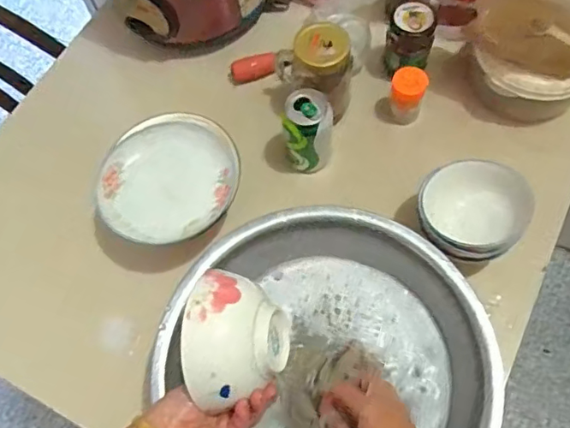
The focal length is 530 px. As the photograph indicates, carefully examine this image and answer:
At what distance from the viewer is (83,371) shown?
2.948 ft

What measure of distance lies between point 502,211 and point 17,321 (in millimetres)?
747

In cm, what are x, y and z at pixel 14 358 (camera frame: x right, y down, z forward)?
(-43.1, 23.0, 85.3)

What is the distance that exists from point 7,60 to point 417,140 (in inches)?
60.15

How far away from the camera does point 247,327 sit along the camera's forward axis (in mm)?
435

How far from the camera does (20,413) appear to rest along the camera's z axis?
1.25 meters

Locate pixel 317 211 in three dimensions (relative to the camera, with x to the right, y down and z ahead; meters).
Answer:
(0.038, -0.003, 0.607)

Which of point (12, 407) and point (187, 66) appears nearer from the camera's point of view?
point (187, 66)

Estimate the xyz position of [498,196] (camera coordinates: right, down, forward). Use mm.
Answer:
(252, -21, 630)

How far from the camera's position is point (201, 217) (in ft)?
2.13

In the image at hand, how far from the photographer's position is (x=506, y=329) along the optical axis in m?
0.67

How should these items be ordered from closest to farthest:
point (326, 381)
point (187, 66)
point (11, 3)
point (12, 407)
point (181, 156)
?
point (326, 381) < point (181, 156) < point (187, 66) < point (12, 407) < point (11, 3)

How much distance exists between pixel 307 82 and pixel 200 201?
249mm

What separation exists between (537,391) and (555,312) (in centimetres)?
18.8

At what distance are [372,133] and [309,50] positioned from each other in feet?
0.59

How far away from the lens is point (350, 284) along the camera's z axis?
25.51 inches

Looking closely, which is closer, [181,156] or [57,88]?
[181,156]

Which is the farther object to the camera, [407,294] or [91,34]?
[91,34]

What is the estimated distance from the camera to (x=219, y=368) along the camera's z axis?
422 millimetres

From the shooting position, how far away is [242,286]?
0.46m

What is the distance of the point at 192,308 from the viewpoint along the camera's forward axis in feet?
1.40

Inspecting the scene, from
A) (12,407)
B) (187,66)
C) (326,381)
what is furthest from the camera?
(12,407)

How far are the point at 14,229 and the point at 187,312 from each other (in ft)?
1.87
